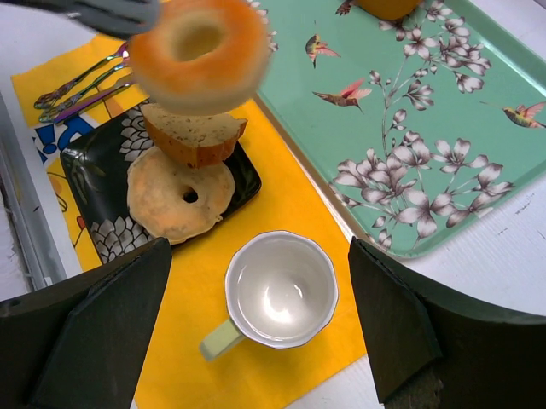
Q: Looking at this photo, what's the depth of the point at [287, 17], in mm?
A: approximately 473 mm
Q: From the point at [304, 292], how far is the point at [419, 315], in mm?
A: approximately 254 mm
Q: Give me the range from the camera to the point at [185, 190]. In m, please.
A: approximately 0.354 m
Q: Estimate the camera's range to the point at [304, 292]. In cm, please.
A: approximately 33.2 cm
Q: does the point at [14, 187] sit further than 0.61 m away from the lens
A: no
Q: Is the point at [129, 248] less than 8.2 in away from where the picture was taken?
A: no
